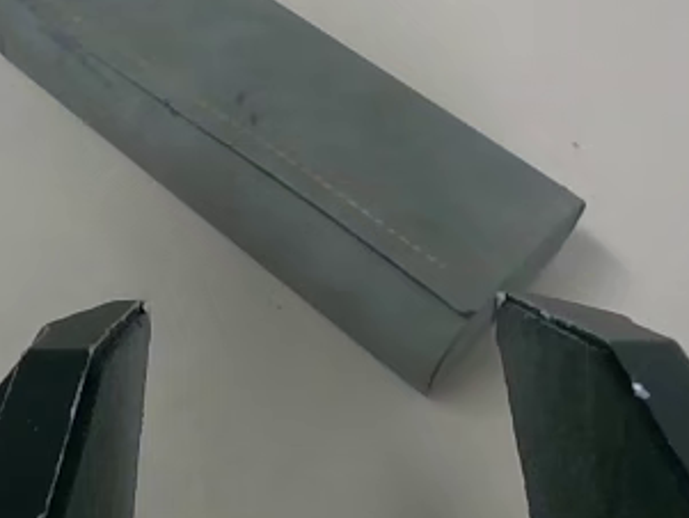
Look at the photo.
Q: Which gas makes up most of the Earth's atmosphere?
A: Nitrogen
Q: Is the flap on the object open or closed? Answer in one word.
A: Closed
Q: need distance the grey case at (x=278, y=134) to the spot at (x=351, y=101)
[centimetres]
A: roughly 1.9 cm
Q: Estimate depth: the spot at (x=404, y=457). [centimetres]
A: Maybe 17.7 cm.
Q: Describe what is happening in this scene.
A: A long grey case with a stitched flap lies diagonally on a plain, pale surface. Two dark gripper fingers reach in from the bottom of the view, spread apart, with the right one near the end of the case.
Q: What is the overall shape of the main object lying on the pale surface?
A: Long, with a flat top
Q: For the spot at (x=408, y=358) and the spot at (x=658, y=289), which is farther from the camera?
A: The spot at (x=658, y=289), by depth.
